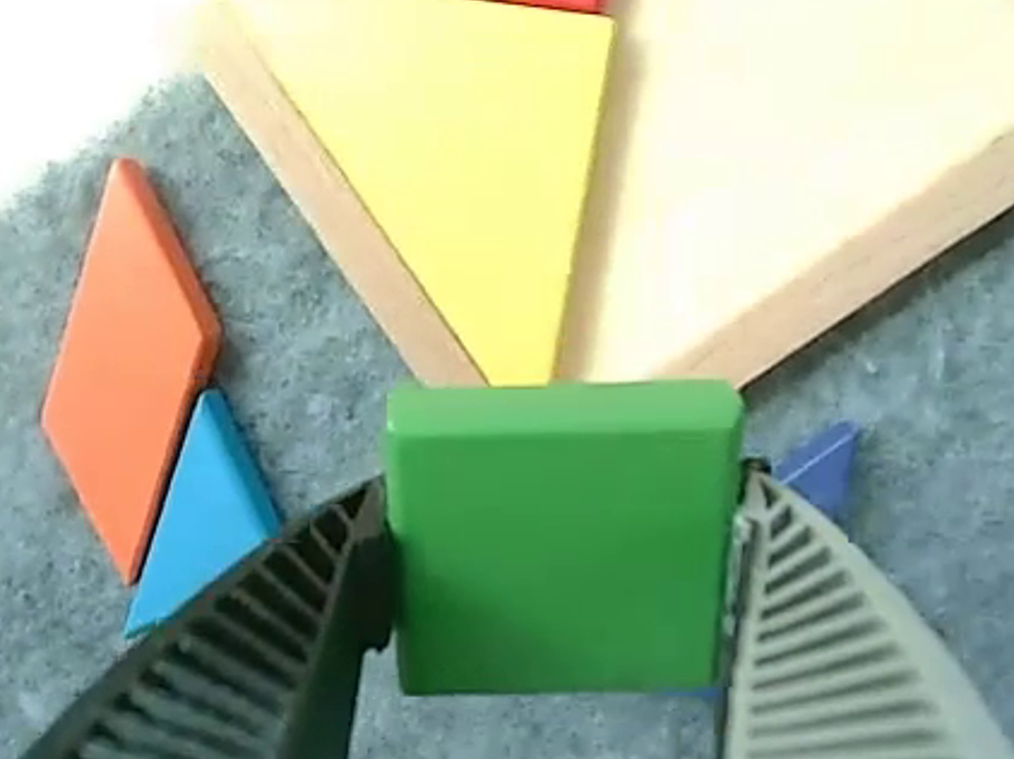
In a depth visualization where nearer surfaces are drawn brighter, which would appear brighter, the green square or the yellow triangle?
the green square

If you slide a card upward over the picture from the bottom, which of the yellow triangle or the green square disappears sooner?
the green square

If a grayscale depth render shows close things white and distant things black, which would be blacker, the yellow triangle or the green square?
the yellow triangle

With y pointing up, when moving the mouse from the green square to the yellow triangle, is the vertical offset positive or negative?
positive

